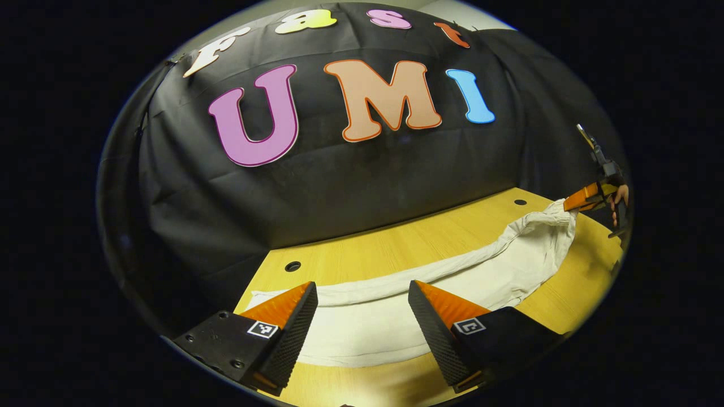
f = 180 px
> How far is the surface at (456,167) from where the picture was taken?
Roughly 55.1 centimeters.
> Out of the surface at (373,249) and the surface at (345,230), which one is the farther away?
The surface at (345,230) is farther.
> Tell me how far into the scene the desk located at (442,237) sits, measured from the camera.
Somewhere near 47.3 centimeters.
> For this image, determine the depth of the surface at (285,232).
55.0 centimeters.
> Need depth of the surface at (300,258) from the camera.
51.9 centimeters.
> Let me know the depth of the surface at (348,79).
Close to 38.4 centimeters.
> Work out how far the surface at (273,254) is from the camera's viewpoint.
Roughly 56.6 centimeters.
